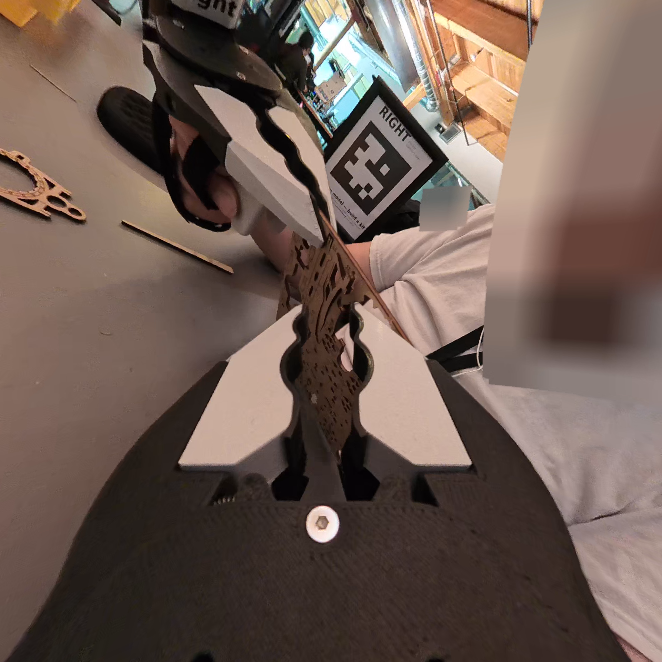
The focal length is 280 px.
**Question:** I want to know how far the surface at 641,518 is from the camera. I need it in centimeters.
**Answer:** 22.2 centimeters

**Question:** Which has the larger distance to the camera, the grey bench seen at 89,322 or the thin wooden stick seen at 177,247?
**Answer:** The thin wooden stick

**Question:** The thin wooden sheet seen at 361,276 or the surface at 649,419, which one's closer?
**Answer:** The thin wooden sheet seen at 361,276

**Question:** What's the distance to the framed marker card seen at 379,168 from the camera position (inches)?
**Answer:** 27.6 inches

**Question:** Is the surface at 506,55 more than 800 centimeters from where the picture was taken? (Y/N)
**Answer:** N

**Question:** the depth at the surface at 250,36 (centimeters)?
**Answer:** 148.9 centimeters

